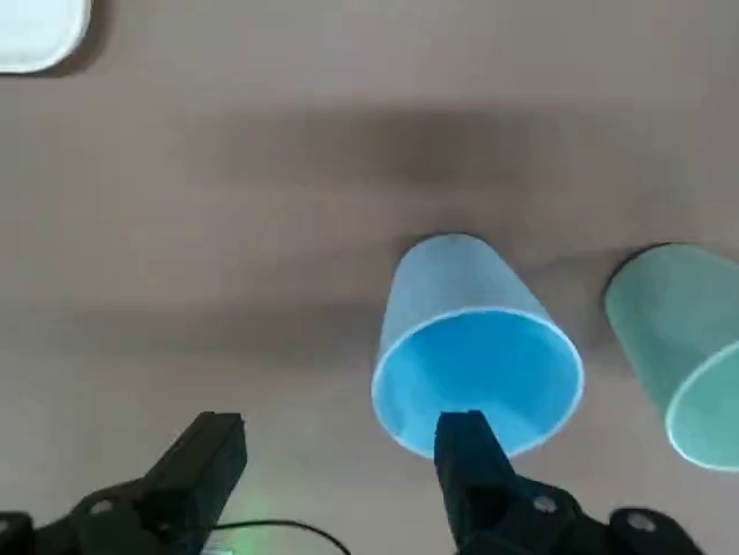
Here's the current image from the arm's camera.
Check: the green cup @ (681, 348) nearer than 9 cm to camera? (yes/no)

No

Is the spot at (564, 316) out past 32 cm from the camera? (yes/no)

No

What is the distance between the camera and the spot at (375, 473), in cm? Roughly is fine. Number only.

31

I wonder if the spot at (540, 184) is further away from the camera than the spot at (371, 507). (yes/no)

No

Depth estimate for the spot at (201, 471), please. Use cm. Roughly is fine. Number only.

10

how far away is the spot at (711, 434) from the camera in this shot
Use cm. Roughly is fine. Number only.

19

